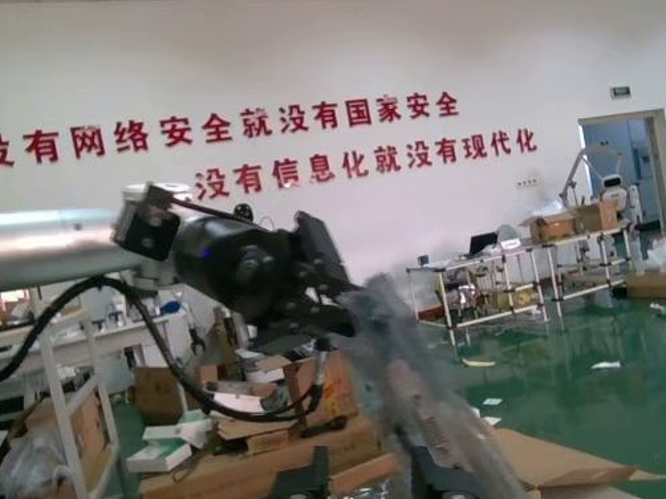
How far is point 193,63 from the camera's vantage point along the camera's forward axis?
473.6cm

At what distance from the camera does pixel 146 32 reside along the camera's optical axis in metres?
4.624

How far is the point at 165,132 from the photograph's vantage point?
4640 millimetres

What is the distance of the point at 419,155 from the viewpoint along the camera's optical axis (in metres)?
5.350

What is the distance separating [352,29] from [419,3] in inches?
32.28

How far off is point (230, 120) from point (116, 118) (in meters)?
0.975

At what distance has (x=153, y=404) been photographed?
3.662 m

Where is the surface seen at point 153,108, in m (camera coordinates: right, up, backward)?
(-1.580, 1.240, -4.621)

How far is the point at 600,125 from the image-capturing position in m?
6.093

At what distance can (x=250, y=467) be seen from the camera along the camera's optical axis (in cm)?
181.9

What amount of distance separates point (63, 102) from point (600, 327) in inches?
187.76

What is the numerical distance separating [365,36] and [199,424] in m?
4.313

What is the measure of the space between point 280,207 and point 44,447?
3.472 meters

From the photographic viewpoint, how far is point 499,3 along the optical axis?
5.678 meters

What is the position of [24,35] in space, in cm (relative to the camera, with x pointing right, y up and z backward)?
(-253.8, 176.2, -432.7)

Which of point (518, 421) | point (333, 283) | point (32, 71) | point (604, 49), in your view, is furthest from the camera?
point (604, 49)

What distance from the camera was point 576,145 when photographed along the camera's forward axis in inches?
231.85

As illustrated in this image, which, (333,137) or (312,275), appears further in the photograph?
(333,137)

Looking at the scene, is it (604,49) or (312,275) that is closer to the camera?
(312,275)

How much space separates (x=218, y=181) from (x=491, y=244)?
2.540 m

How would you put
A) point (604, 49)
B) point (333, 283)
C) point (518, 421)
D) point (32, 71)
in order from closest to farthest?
point (333, 283) < point (518, 421) < point (32, 71) < point (604, 49)

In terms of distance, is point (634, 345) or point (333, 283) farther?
point (634, 345)

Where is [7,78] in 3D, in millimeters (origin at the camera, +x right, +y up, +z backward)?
(-2662, 1392, -4282)
